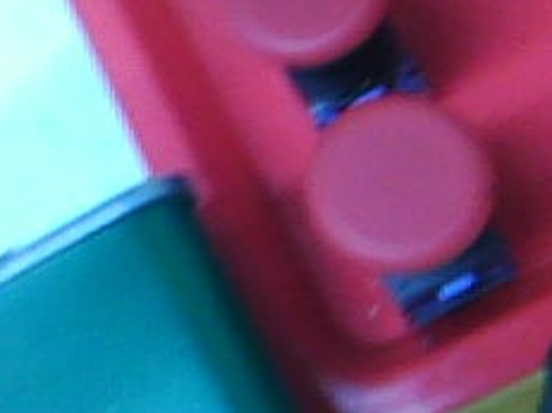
[request] need width of the red button seen at <397, 182>
a: 17.0 centimetres b: 1.6 centimetres c: 7.8 centimetres d: 3.6 centimetres
[reply] d
[request] How far does the camera sit from the red button seen at <397, 182>?
a: 41.9 centimetres b: 23.6 centimetres c: 13.3 centimetres
[reply] b
